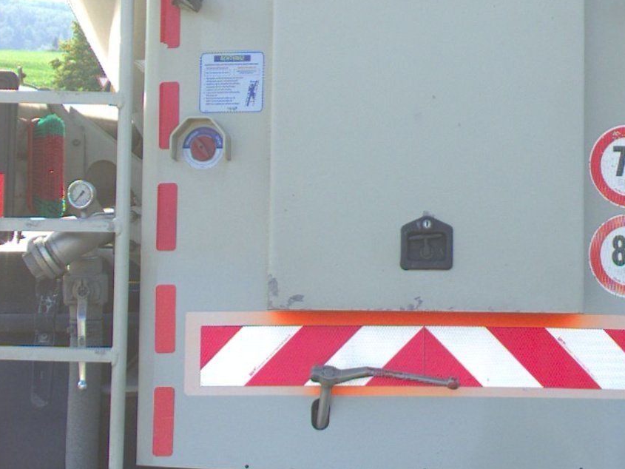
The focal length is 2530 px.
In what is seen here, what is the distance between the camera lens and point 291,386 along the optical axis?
5.90 m

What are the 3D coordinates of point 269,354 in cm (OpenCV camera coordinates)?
(-10, 28, 587)

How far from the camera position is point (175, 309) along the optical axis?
234 inches

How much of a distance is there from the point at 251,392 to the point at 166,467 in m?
0.29

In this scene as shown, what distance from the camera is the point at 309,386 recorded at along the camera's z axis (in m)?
5.89

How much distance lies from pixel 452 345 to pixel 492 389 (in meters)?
0.14

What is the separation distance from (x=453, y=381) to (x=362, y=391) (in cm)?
21

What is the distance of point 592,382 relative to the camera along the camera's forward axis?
5864 mm

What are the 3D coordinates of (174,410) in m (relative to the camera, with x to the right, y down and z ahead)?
(-0.32, 0.41, 5.94)

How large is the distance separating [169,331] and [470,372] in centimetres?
73

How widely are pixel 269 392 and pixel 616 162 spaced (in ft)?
3.18

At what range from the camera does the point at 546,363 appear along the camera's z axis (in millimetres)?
5825

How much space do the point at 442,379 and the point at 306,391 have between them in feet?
1.04

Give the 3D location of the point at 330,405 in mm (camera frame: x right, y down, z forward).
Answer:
(41, 393, 5878)

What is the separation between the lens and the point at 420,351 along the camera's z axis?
586 centimetres

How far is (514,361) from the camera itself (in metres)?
5.86

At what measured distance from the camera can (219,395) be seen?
19.4 feet

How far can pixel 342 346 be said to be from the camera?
585 cm
